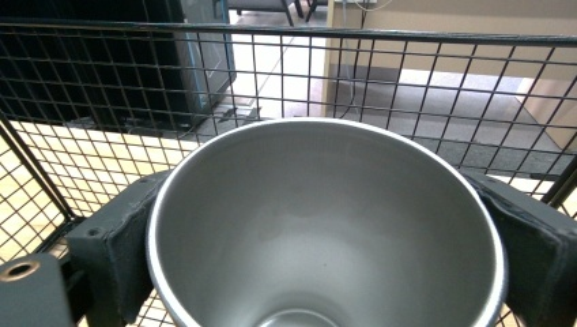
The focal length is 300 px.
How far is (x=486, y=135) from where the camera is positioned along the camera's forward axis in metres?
1.651

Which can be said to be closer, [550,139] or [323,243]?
[323,243]

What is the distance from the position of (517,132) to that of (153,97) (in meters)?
1.930

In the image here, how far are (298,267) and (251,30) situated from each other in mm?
108

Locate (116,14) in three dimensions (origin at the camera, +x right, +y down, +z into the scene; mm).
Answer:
(-611, -530, 1045)

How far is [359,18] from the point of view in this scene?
1.232 metres

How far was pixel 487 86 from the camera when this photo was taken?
1948 millimetres

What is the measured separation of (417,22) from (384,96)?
0.668 metres

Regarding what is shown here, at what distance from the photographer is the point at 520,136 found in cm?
160.3

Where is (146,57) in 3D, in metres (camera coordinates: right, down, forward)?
(-0.549, -0.408, 1.141)

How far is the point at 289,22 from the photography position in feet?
9.937

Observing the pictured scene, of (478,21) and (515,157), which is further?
(515,157)

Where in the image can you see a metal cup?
(327, 225)

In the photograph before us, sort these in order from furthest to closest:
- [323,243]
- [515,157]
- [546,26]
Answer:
[515,157] > [546,26] > [323,243]

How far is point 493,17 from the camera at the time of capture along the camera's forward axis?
115.0 cm

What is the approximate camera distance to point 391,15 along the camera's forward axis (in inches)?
47.43

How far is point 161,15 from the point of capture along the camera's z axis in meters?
1.080

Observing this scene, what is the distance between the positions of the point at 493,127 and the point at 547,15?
71.6 cm
